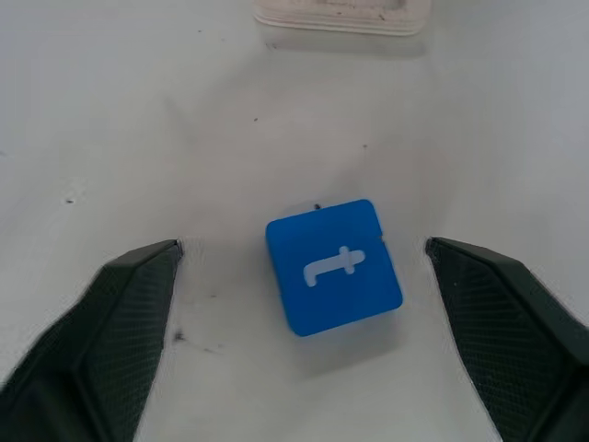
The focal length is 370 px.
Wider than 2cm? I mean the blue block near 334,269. yes
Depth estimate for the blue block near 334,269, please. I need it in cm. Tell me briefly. 9.8cm from the camera.
